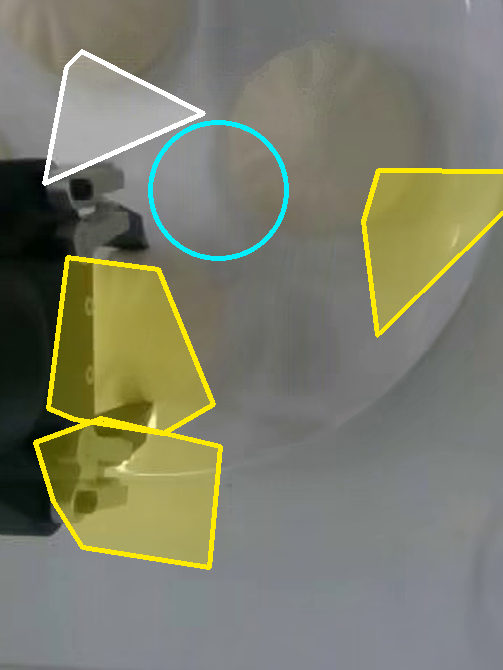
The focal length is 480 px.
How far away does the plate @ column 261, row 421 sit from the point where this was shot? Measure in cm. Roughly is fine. about 25cm
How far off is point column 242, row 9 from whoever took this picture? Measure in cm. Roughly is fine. about 19cm
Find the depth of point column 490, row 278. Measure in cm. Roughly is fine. about 23cm
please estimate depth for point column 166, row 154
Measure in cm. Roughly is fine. about 22cm
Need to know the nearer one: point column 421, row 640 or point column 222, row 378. point column 222, row 378
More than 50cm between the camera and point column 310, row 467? no
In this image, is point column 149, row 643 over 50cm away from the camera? no
